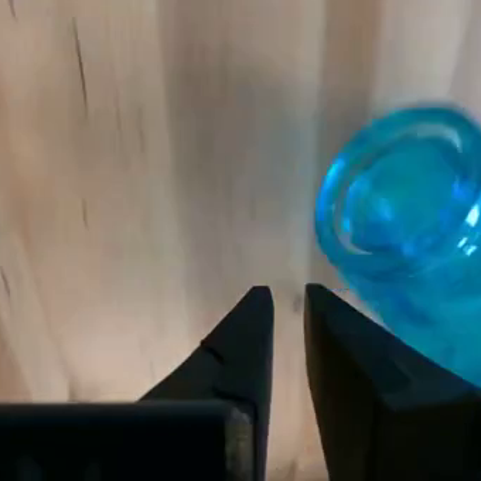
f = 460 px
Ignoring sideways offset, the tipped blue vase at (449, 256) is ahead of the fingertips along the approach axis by 51 mm.
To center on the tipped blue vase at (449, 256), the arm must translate right.
